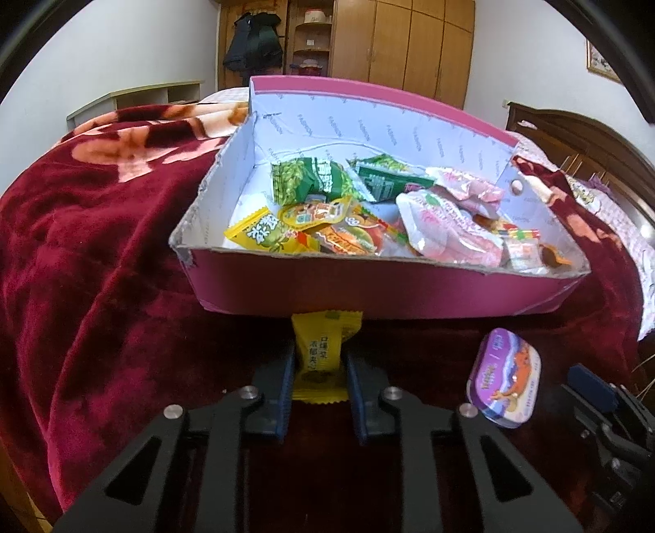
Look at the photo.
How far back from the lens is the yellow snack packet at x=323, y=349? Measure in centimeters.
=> 10.5 centimeters
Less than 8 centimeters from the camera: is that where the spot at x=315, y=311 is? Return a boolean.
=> False
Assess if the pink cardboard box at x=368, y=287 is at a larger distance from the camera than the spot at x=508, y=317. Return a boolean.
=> False
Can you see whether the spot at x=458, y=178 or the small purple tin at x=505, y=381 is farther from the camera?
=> The spot at x=458, y=178
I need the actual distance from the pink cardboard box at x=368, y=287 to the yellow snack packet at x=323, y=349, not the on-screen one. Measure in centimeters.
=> 3.3 centimeters
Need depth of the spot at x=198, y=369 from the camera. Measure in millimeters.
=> 108 millimeters
